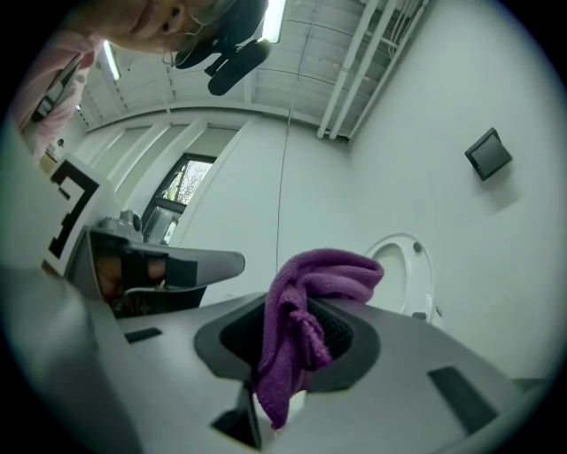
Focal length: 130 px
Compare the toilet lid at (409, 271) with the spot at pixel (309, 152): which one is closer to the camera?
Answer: Looking at the toilet lid at (409, 271) and the spot at pixel (309, 152), the camera sits closer to the toilet lid at (409, 271).
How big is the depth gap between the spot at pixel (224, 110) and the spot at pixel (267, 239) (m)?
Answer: In this image, the spot at pixel (224, 110) is behind the spot at pixel (267, 239) by roughly 0.65 meters.
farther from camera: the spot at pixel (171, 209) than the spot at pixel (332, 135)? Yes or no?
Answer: No.
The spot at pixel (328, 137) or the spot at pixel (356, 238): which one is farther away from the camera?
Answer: As for the spot at pixel (328, 137) and the spot at pixel (356, 238), the farther away is the spot at pixel (328, 137).
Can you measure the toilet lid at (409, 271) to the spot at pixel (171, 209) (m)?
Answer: The actual distance between the toilet lid at (409, 271) and the spot at pixel (171, 209) is close to 1.94 meters.
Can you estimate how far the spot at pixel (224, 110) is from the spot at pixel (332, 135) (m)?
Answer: The spot at pixel (332, 135) and the spot at pixel (224, 110) are 1.79 meters apart.
